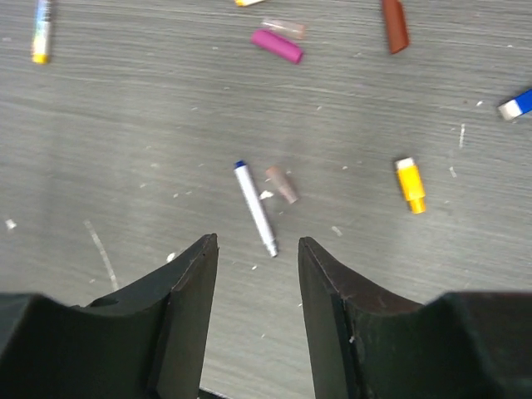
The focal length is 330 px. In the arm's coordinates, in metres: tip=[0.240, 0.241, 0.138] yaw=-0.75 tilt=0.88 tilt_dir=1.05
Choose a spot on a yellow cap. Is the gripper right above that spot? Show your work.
Yellow cap: at (41, 58)
Where the gripper would land: (297, 221)
Gap right in the image ≈ -0.243 m
Gap up in the image ≈ 0.151 m
Image right, in the arm's axes = (cos(yaw), sin(yaw)) = (cos(-0.75), sin(-0.75)) = (0.732, -0.682)
Image up, in the arm's axes = (-sin(yaw), cos(yaw)) = (0.682, 0.732)
Move = gap right * image right + gap up * image up = -0.243 * (0.732, -0.682) + 0.151 * (0.682, 0.732) = (-0.075, 0.276) m
Goal = tip + move = (0.240, 0.241) + (-0.075, 0.276) = (0.165, 0.517) m
Length of the move = sqrt((-0.075)^2 + 0.276^2) = 0.286 m
Lined up (within 0.02 m)? 0.286 >= 0.02, so no
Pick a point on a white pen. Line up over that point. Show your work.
White pen: at (241, 168)
Where the gripper would land: (297, 221)
Gap right in the image ≈ -0.045 m
Gap up in the image ≈ 0.044 m
Image right, in the arm's axes = (cos(yaw), sin(yaw)) = (cos(-0.75), sin(-0.75)) = (0.732, -0.682)
Image up, in the arm's axes = (-sin(yaw), cos(yaw)) = (0.682, 0.732)
Move = gap right * image right + gap up * image up = -0.045 * (0.732, -0.682) + 0.044 * (0.682, 0.732) = (-0.003, 0.063) m
Goal = tip + move = (0.240, 0.241) + (-0.003, 0.063) = (0.237, 0.304) m
Length of the move = sqrt((-0.003)^2 + 0.063^2) = 0.063 m
Already lined up (within 0.02 m)? 0.063 >= 0.02, so no
